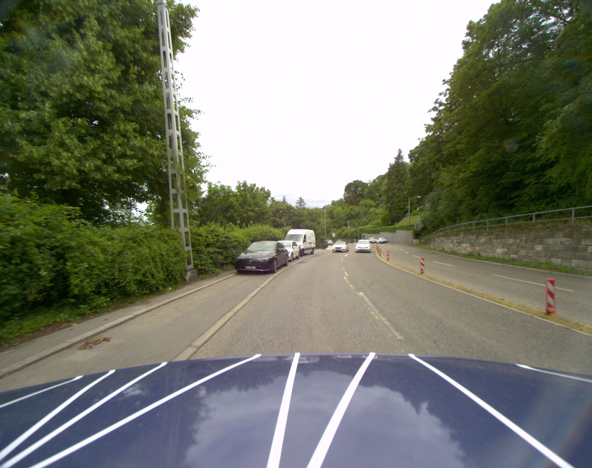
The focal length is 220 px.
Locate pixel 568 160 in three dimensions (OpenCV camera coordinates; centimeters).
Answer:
(1265, -337, 1033)

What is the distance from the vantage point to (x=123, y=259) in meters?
5.10

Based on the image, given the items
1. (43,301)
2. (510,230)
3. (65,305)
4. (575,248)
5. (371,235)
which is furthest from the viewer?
(371,235)

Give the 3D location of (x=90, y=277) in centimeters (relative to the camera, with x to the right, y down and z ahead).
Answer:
(-403, 85, 436)

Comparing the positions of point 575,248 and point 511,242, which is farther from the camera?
point 511,242

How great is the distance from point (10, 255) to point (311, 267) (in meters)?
11.2

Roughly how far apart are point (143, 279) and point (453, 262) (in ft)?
57.3

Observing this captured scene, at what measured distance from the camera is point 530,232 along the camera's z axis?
11764mm

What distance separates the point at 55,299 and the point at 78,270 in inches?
33.6

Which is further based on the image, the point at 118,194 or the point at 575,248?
the point at 575,248

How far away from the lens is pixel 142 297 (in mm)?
5841

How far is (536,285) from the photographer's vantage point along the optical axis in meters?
7.75

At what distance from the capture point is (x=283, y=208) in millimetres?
46981

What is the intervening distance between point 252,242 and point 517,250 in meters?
15.6

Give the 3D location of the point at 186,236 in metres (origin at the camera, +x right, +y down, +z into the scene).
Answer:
(-3.80, 0.09, 7.77)

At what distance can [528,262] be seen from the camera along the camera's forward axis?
11.7 metres

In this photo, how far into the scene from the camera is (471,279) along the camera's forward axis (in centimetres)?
884

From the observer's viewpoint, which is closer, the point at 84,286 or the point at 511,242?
the point at 84,286

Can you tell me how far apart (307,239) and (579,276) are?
16.4 m

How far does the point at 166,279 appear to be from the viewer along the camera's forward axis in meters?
6.51

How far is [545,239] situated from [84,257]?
58.2 feet

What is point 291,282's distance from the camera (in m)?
8.65

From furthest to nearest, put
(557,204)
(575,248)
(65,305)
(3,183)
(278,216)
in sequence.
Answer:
1. (278,216)
2. (557,204)
3. (575,248)
4. (3,183)
5. (65,305)
